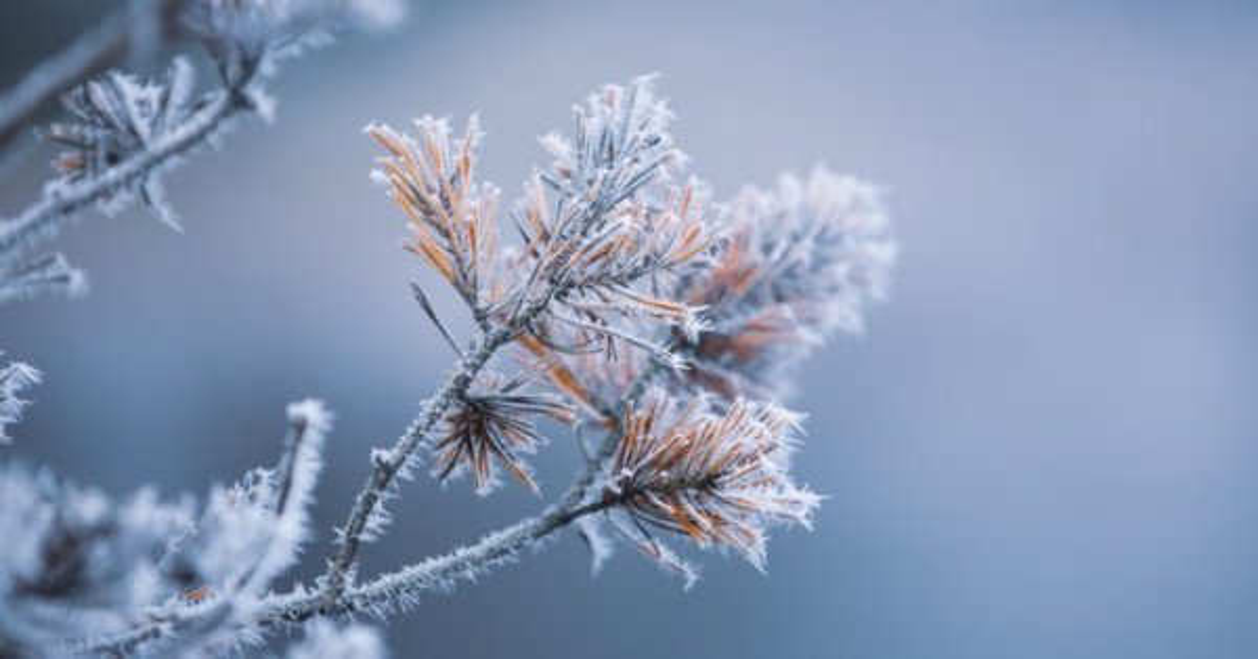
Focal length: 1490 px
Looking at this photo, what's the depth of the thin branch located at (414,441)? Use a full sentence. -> The thin branch located at (414,441) lies at roughly 36.0 cm from the camera.
